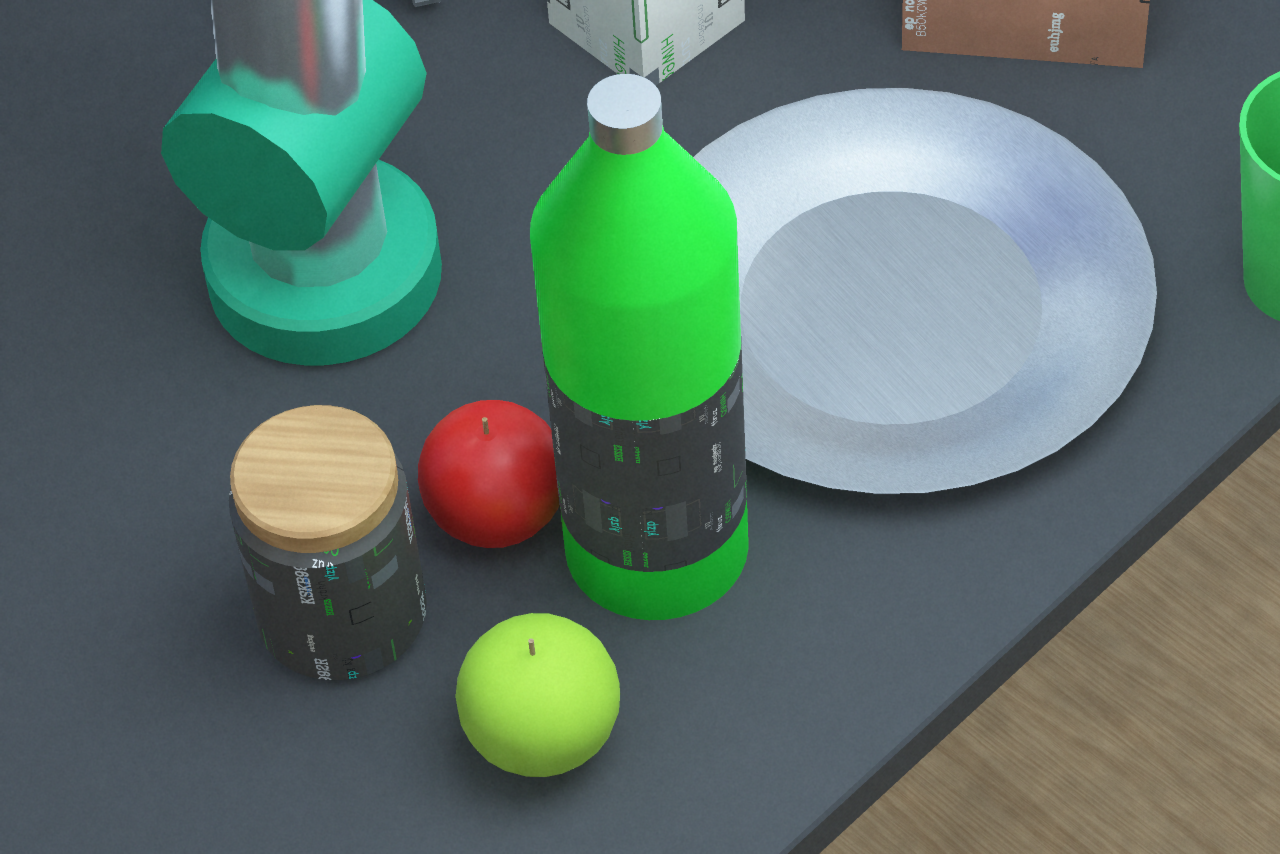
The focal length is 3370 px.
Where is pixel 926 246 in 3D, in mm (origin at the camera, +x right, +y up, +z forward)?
(146, 92, 1712)

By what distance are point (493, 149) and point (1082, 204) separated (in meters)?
0.310

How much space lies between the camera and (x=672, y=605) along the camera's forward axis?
5.176 feet

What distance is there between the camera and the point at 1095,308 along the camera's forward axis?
5.484 feet

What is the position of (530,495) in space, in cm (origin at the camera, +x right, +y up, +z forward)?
(-5.1, -3.2, 157.4)

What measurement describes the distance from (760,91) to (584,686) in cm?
42.4

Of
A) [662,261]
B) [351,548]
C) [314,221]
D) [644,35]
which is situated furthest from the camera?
[644,35]

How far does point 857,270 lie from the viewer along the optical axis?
1705 millimetres

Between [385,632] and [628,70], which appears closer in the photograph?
[385,632]

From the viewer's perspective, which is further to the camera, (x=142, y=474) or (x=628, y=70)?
(x=628, y=70)

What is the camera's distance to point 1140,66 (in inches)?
70.20

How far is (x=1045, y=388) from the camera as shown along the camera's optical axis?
1646mm

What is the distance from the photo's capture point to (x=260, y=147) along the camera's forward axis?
1568mm

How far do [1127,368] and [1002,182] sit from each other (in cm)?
14.3

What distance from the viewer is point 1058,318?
167.6cm

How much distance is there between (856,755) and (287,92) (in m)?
0.402

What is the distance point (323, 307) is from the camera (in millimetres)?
1666

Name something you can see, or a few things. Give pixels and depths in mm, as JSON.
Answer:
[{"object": "jar", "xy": [327, 542], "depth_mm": 1486}, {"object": "plate", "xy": [925, 288], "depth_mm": 1695}]
